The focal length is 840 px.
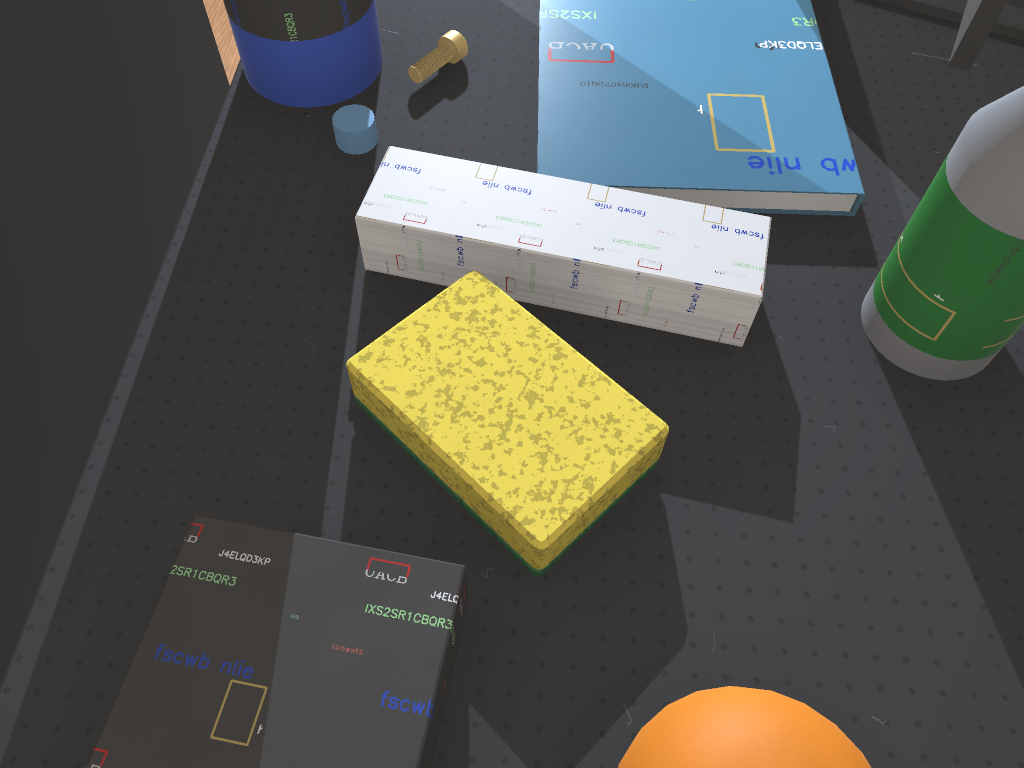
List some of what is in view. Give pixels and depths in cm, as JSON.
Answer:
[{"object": "cap", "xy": [355, 129], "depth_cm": 42.0}, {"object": "box", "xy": [567, 244], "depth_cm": 35.3}]

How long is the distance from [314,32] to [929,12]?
357 millimetres

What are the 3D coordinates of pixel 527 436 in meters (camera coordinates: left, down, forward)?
(-0.006, 0.019, 0.309)

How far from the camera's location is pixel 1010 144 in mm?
281

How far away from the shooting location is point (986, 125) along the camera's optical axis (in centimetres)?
29.0

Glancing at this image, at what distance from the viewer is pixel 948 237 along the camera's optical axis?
1.019 feet

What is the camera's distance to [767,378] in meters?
0.361

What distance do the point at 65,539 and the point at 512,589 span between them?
0.168 meters

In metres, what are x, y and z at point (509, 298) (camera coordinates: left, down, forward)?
(0.001, -0.035, 0.344)

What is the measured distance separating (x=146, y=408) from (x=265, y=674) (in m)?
0.144

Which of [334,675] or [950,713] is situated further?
[950,713]

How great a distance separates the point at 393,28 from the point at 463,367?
262mm

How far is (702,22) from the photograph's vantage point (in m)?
0.471

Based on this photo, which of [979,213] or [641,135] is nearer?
[979,213]

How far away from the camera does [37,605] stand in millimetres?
302

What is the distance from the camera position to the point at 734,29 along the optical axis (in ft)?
1.535

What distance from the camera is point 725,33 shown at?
46.6 cm

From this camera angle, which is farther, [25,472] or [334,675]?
[25,472]
